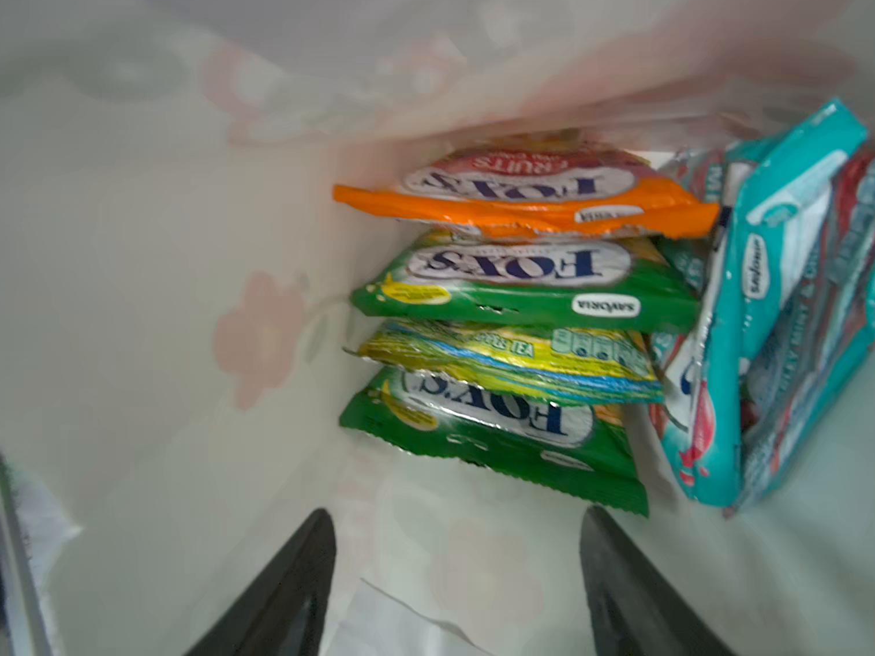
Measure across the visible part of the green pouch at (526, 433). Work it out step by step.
Actual size ≈ 12.9 cm
Opposite edges: (363, 389), (633, 462)
Size in the image = √((633 - 363)² + (462 - 389)²) = 280 px
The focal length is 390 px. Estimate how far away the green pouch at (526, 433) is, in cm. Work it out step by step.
Depth = focal length × actual size / size in the image = 390 × 12.9 / 280 = 18.0 cm
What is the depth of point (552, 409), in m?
0.183
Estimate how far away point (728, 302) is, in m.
0.138
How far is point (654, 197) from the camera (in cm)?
14.2
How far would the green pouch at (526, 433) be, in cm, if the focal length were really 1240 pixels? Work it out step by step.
Depth = focal length × actual size / size in the image = 1240 × 12.9 / 280 = 57.1 cm
